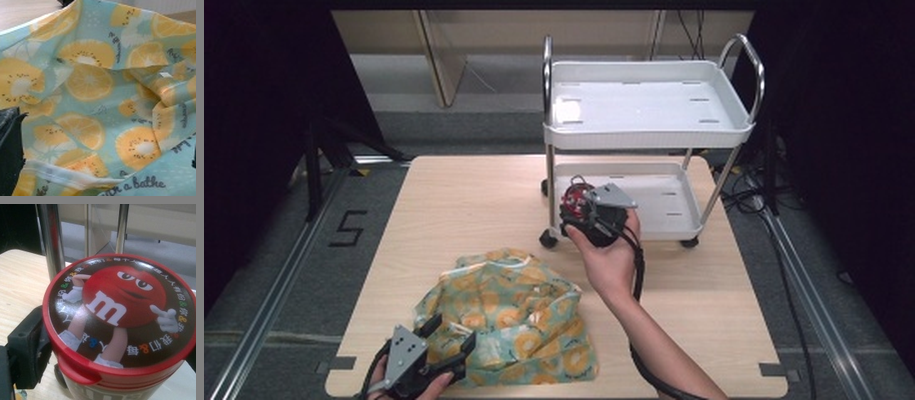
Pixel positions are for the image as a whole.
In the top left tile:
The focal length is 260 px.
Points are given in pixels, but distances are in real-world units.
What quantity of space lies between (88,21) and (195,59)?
122 millimetres

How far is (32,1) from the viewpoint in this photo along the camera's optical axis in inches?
19.01

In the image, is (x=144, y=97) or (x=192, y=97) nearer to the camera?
(x=192, y=97)

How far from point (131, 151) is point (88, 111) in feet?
0.181

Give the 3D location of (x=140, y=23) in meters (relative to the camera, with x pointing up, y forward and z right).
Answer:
(0.058, 0.207, 0.033)

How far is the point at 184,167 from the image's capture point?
4.67 inches

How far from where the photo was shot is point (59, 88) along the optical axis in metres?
0.241

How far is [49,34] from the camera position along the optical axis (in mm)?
185

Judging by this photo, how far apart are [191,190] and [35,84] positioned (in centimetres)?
12.7

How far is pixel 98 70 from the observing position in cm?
26.1

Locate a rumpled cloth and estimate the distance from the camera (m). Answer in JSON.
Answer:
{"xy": [122, 104], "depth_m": 0.253}

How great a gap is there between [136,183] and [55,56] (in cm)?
12.9

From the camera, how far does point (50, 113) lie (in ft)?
0.728

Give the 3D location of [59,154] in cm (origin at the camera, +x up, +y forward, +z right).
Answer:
(-3.9, 18.2, -2.7)

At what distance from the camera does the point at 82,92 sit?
0.820ft

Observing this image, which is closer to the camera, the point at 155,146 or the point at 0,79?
the point at 0,79

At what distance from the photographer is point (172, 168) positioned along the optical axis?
118 mm

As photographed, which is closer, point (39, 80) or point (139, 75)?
point (39, 80)
